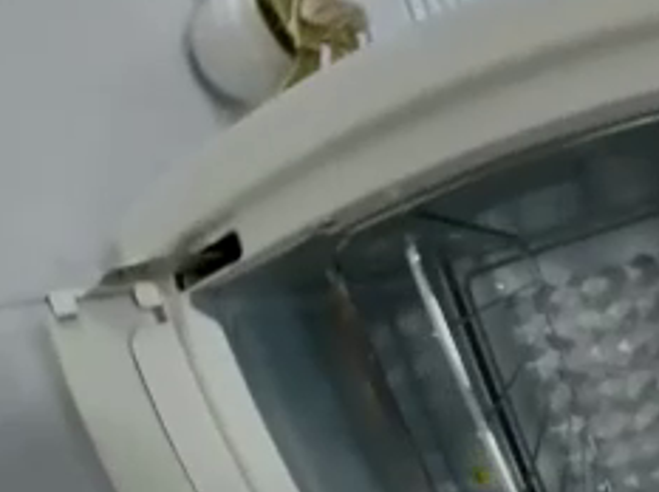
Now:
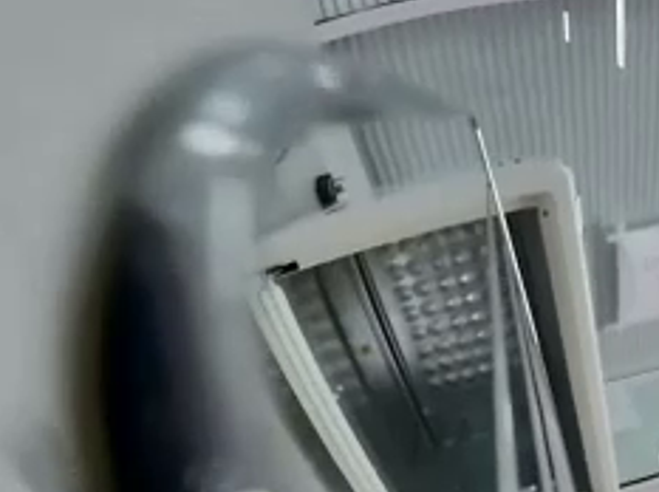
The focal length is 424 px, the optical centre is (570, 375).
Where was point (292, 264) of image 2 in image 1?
[230, 241]
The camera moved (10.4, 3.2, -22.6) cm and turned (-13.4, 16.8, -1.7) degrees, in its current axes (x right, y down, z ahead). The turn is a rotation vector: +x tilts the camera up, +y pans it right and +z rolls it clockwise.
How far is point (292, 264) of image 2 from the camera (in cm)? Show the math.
In image 1: (230, 241)
Lens distortion: too large to triangulate
Estimated depth: about 27.1 cm
